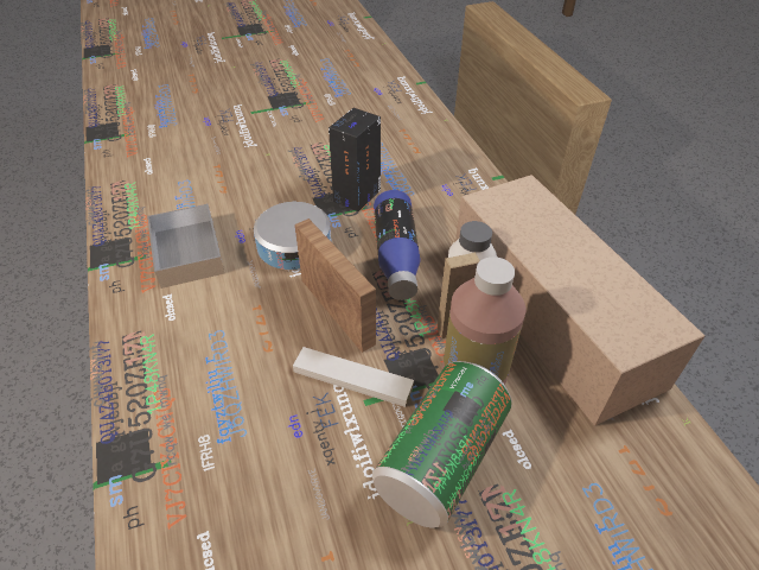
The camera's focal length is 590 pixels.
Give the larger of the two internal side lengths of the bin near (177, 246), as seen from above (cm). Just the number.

9.1

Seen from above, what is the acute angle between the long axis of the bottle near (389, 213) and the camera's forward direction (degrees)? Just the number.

4

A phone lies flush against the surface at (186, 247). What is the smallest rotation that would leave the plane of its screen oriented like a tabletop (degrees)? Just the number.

0

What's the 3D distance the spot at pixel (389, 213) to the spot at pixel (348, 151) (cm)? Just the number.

8.6

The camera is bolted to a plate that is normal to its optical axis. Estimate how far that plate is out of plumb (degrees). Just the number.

47

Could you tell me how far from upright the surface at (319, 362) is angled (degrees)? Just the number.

90

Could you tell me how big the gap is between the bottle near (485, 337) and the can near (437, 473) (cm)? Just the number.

0.5

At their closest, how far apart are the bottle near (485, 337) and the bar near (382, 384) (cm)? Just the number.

3.1

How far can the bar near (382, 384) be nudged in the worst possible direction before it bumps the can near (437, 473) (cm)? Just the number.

2.3

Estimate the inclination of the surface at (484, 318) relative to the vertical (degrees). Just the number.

34

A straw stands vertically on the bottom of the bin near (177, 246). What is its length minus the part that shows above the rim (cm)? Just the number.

2.4

